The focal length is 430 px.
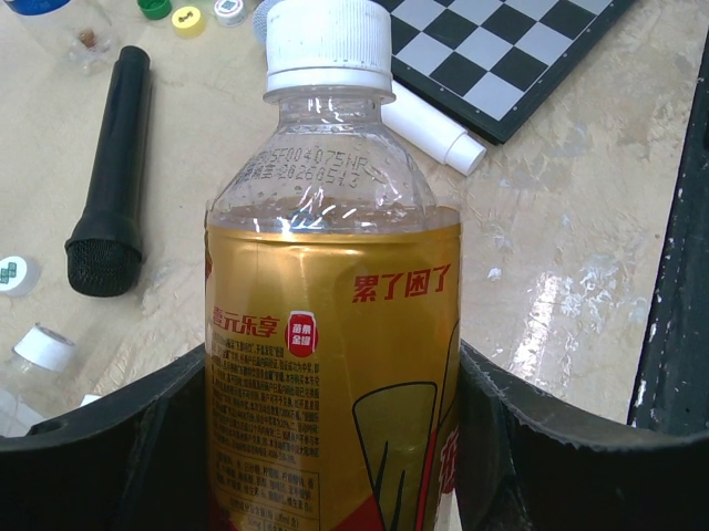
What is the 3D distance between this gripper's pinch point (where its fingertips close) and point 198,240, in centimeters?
23.1

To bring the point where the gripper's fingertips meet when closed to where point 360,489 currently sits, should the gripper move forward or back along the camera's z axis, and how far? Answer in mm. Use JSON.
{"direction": "back", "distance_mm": 56}

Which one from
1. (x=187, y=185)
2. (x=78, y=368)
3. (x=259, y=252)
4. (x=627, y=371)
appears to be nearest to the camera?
(x=259, y=252)

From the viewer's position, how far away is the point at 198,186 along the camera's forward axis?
358 mm

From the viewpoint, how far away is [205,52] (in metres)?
0.410

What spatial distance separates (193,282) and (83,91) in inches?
9.31

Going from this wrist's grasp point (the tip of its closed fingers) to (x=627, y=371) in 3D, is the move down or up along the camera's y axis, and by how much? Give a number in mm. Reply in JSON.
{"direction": "down", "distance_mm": 43}

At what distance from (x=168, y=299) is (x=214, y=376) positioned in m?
0.251

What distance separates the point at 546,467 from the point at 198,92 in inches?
17.10

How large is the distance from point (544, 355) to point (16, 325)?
38.9 cm

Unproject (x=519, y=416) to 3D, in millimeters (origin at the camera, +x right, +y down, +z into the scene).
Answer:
(27, 26, 75)

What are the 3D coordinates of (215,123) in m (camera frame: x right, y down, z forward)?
(-0.129, -0.129, 0.380)

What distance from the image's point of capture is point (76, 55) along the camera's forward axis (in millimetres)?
409

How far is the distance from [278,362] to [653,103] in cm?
40.5

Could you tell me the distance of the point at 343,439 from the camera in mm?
89

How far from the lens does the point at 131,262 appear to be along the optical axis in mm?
311

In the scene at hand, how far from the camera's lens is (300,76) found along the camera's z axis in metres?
0.092

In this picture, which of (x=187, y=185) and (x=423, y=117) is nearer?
(x=423, y=117)

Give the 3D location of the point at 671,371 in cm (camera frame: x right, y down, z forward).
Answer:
(20.3, 6.7, 27.9)

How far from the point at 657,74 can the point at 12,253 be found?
559 millimetres

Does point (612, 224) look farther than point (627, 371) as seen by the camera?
Yes

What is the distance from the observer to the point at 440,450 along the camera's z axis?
3.9 centimetres

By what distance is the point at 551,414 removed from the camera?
0.076 meters

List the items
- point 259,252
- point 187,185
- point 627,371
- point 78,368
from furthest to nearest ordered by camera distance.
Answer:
point 187,185, point 78,368, point 627,371, point 259,252

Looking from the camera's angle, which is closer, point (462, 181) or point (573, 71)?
point (462, 181)

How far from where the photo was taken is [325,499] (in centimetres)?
9.1

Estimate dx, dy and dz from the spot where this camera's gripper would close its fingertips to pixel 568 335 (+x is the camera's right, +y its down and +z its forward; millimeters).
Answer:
(150, 21, 146)
